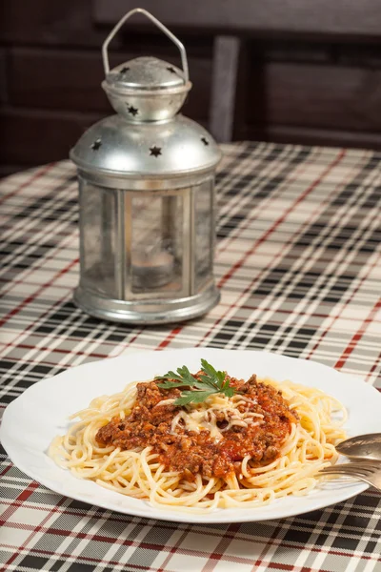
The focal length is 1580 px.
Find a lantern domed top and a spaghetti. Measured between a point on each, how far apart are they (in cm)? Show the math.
Lantern domed top: at (145, 153), depth ≈ 119.8 cm
Spaghetti: at (206, 442), depth ≈ 97.8 cm
Offset across the image ≈ 20.2 cm
Depth offset = 119.8 − 97.8 = 22.0 cm
Total distance = √(offset across the image² + depth offset²) = √(20.2² + 22.0²) = 29.9 cm
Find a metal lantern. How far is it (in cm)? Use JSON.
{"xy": [148, 197], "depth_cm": 121.0}
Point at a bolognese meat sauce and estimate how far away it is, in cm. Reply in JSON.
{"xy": [201, 440], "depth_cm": 97.8}
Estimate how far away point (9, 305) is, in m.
1.30
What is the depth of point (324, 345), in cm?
121.7
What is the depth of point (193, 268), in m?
1.24
